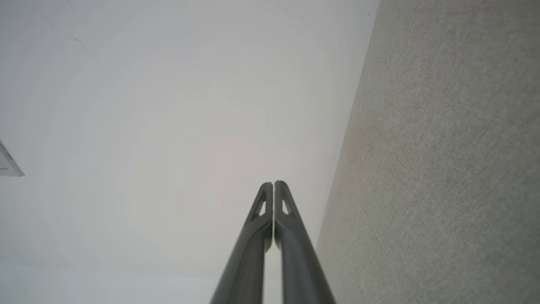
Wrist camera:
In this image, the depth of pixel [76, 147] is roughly 56 cm.
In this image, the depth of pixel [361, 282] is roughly 29 cm.
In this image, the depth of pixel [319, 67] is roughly 52 cm.
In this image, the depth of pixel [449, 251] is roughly 15 cm.
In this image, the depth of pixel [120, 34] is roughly 45 cm.
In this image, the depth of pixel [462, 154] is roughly 15 cm.
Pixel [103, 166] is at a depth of 59 cm.
